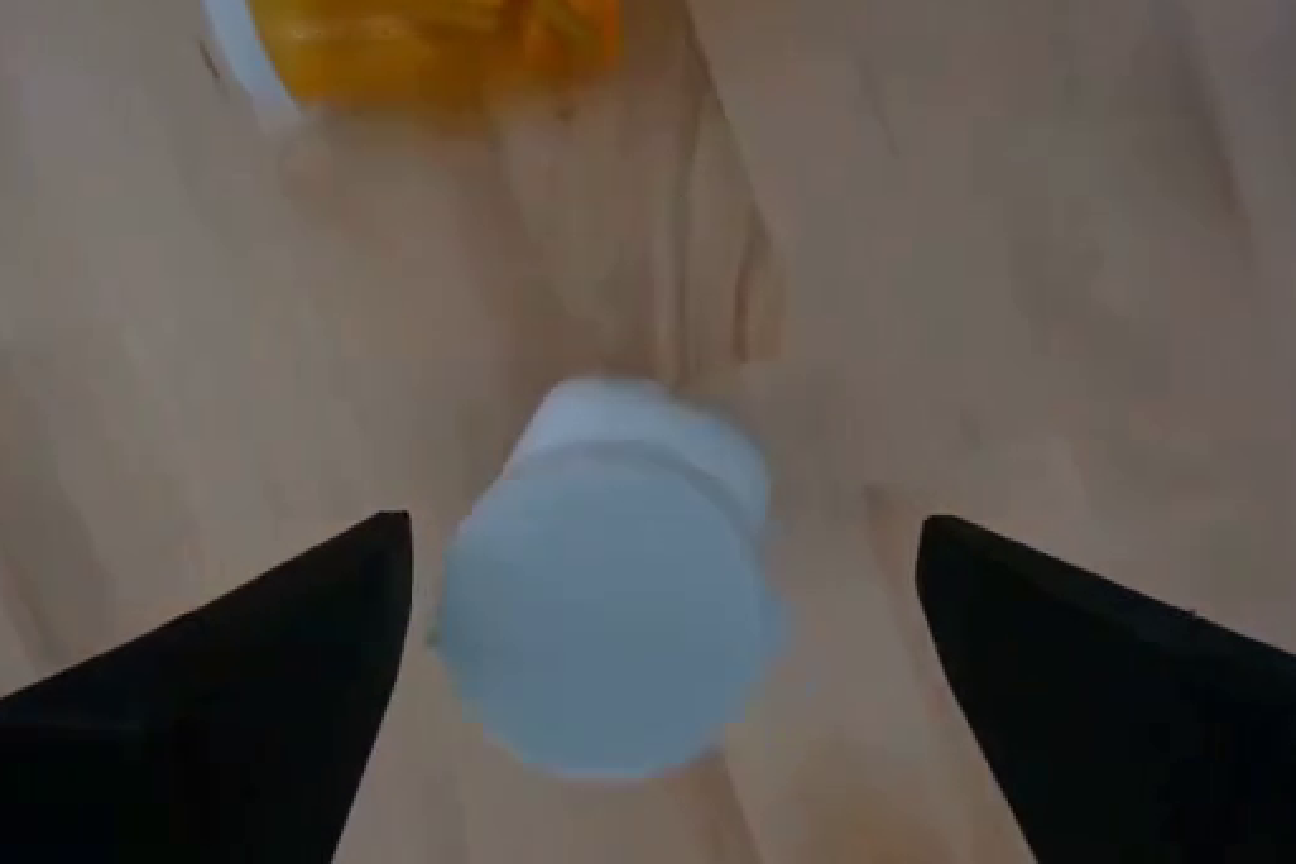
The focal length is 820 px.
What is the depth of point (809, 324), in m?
0.173
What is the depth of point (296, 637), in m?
0.073
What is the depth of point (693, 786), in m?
0.185
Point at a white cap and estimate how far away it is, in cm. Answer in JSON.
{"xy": [610, 587], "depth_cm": 9.3}
